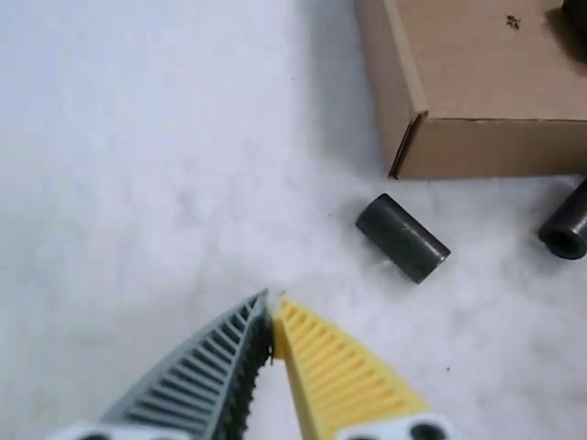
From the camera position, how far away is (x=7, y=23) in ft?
0.800

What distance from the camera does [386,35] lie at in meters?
0.175

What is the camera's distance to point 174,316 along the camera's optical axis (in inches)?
6.60

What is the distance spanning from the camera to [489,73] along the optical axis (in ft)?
0.682

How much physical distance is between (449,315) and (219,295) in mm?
93

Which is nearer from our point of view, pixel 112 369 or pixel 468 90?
pixel 112 369

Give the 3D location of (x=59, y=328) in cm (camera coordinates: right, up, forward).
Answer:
(-9.5, -4.4, 16.7)

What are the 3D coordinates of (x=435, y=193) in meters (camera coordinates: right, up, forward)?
(0.063, 0.012, 0.187)

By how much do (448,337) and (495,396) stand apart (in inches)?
0.98

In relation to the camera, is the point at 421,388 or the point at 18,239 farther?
the point at 18,239

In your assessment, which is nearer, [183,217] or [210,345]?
[210,345]

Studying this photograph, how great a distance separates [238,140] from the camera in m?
0.203

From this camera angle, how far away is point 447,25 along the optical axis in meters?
0.222

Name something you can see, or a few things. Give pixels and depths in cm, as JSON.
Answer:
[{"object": "sleeve", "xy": [403, 238], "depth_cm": 16.3}, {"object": "box", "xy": [477, 141], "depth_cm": 16.4}]

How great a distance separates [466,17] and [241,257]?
0.176 m

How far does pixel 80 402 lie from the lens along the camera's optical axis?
0.155 meters

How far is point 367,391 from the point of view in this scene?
0.090 metres
